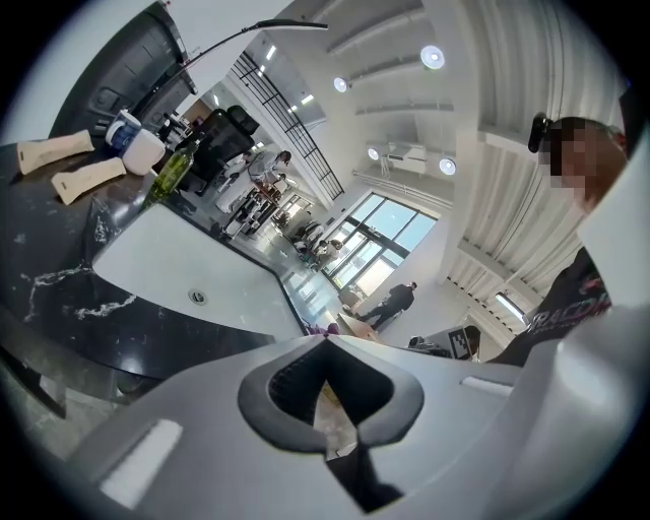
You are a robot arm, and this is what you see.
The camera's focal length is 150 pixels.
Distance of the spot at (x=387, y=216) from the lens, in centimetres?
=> about 526.3 centimetres
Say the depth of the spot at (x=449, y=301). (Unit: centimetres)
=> about 315.3 centimetres
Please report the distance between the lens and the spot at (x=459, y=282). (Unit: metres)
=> about 3.129 metres
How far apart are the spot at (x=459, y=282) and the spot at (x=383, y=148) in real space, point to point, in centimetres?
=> about 512.2 centimetres
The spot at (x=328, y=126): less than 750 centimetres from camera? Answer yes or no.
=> yes
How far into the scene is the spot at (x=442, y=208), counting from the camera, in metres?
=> about 3.914 metres
